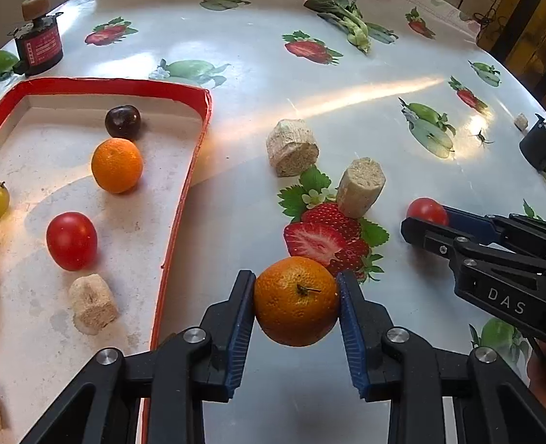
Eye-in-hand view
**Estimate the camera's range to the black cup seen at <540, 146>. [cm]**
28.5 cm.

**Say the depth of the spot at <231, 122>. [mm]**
231 mm.

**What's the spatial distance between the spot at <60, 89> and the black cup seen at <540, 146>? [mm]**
577 mm.

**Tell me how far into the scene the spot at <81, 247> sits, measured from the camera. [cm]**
13.7 cm.

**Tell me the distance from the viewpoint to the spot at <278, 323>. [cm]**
10.3 cm.

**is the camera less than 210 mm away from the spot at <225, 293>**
Yes.

